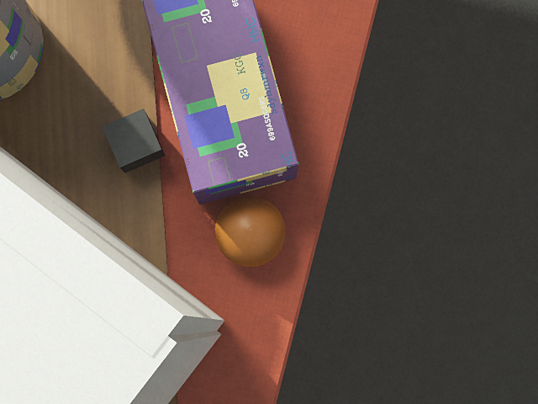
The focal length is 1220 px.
Question: What depth would a depth sensor at the camera report for the cube at [133, 140] (cm)?
Answer: Roughly 73.6 centimetres from the viewpoint.

Question: Depth estimate for pixel [336, 190], please. In cm, please.
Answer: Somewhere near 164.8 centimetres.

Question: Quick one: how much further out is the ball at [250, 231] than pixel [34, 315] (cm)?
Answer: Close to 34.0 centimetres.

